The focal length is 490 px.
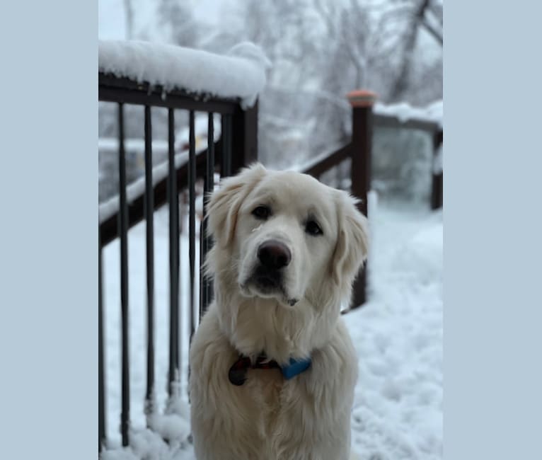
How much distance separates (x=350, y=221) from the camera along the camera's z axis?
1741 mm

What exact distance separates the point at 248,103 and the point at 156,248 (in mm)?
4599

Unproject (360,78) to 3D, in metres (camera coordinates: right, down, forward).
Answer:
(2.34, -3.97, 12.82)

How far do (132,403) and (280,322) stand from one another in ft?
6.47

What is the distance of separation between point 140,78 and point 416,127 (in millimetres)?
5338

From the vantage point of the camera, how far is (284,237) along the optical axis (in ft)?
4.80

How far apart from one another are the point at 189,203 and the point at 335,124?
36.8 ft

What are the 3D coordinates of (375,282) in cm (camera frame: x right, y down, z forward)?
(99, 49, 466)

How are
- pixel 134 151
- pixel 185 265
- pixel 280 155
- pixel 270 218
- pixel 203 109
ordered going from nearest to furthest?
pixel 270 218, pixel 203 109, pixel 185 265, pixel 134 151, pixel 280 155

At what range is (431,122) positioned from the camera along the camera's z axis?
22.9 ft

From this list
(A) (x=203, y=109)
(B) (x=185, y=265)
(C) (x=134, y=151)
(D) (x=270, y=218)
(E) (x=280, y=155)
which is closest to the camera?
(D) (x=270, y=218)

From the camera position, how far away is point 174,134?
2.28 m

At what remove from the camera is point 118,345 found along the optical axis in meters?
4.14

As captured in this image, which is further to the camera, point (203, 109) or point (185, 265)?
point (185, 265)

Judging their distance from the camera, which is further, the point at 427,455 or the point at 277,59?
the point at 277,59

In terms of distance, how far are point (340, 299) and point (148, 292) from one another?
1.00m

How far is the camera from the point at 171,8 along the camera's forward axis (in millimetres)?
12305

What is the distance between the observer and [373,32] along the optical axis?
42.2 ft

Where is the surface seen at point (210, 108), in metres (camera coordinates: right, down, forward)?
(-0.28, -0.56, 2.26)

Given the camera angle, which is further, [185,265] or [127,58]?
[185,265]

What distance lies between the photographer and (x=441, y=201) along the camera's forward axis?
25.7ft

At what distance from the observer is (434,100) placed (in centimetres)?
1313

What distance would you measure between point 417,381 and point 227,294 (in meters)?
1.81
